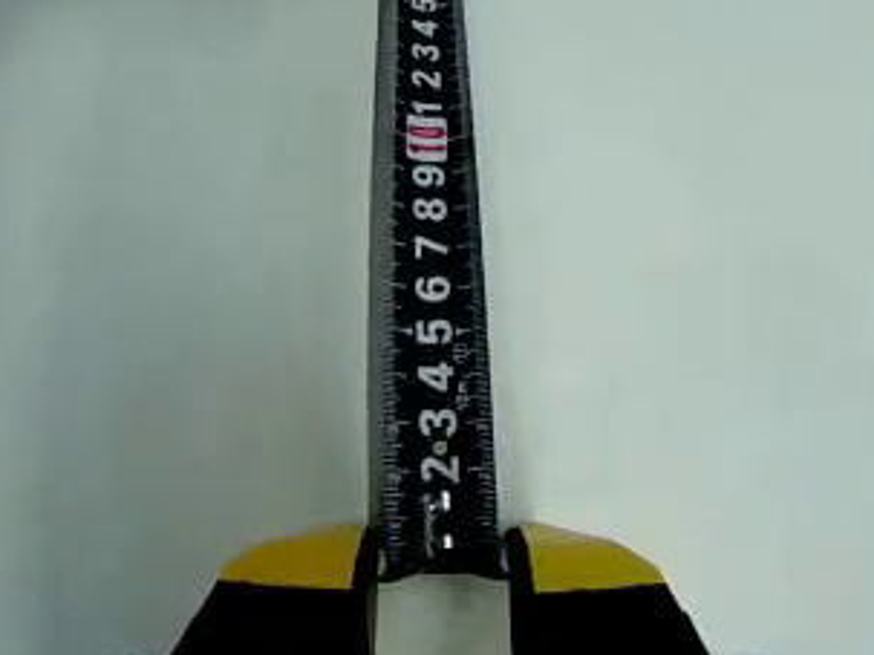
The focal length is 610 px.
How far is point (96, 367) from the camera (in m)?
0.141
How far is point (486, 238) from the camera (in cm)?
15.4
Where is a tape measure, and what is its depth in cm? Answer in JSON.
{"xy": [437, 486], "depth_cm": 11.6}
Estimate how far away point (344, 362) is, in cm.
14.2
